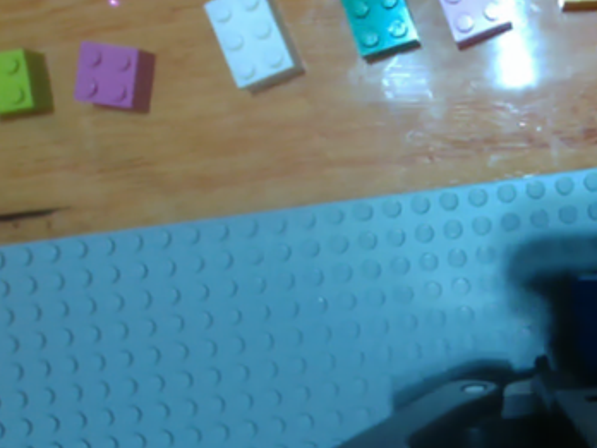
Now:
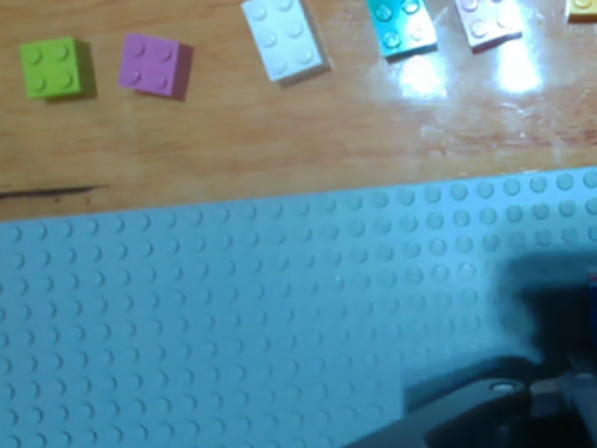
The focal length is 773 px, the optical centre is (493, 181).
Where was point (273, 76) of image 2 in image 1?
[241, 82]
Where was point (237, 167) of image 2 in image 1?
[208, 182]
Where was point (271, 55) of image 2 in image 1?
[238, 59]
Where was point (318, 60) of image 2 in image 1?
[289, 63]
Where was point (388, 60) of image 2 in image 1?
[367, 61]
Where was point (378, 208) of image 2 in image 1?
[362, 222]
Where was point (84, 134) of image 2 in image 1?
[42, 153]
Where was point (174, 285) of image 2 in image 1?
[143, 313]
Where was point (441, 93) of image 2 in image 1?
[427, 94]
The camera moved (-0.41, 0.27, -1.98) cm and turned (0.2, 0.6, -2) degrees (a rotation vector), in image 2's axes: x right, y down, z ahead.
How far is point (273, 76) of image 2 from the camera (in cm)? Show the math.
Same point in image 1: (241, 82)
Lens distortion: small
Corrected for the turn = (241, 82) rotated by (-0.2, -0.6, 2) degrees = (236, 76)
Parallax in x = 236 - 273 = -37 px
Pixels from centre = 236 - 493 = -257 px
Depth = (focal length * move right - pixels from centre * move ahead) / parallax = (773 * (-0.41) - (-257) * (-1.98)) / (-37) = (-316.93 - 508.86) / (-37) = -825.79 / (-37) = 22.3 cm
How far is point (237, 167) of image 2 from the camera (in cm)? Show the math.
Same point in image 1: (208, 182)
Lens distortion: small
Corrected for the turn = (208, 182) rotated by (-0.2, -0.6, 2) degrees = (199, 175)
Parallax in x = 199 - 237 = -38 px
Pixels from centre = 199 - 493 = -294 px
Depth = (focal length * move right - pixels from centre * move ahead) / parallax = (773 * (-0.41) - (-294) * (-1.98)) / (-38) = (-316.93 - 582.12) / (-38) = -899.05 / (-38) = 23.7 cm
